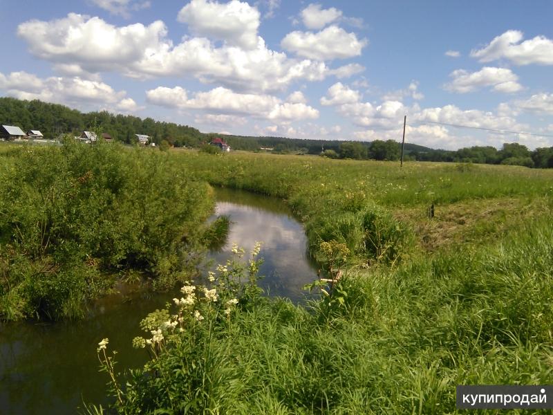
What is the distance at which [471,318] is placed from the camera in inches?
188

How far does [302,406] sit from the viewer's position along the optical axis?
4020mm

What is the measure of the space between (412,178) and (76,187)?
1889cm

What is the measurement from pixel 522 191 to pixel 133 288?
13298 millimetres

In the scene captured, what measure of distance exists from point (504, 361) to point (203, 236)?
30.4 ft

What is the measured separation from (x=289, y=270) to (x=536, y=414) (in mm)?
8096

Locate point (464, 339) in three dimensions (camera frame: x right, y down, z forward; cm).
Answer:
(241, 169, 460)

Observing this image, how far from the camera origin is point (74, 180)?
343 inches

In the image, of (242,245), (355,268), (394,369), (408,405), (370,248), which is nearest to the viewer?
(408,405)

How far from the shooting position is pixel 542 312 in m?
4.45

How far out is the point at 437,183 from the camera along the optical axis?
705 inches

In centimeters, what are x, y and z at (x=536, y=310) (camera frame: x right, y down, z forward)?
(322, 127, 445)

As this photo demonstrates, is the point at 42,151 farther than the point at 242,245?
No

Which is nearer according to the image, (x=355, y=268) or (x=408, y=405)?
(x=408, y=405)

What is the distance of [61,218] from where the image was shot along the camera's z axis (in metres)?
8.05

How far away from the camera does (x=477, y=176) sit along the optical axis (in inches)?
758

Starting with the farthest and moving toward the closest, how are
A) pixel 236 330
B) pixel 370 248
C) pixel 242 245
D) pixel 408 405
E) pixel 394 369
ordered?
pixel 242 245 → pixel 370 248 → pixel 236 330 → pixel 394 369 → pixel 408 405

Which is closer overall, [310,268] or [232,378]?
[232,378]

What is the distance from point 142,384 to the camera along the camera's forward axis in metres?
4.11

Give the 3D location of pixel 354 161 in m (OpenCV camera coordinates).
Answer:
(10.50, -6.21, 48.44)

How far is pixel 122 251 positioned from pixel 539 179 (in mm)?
17547

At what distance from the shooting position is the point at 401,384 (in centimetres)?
389

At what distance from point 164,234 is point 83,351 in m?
3.61
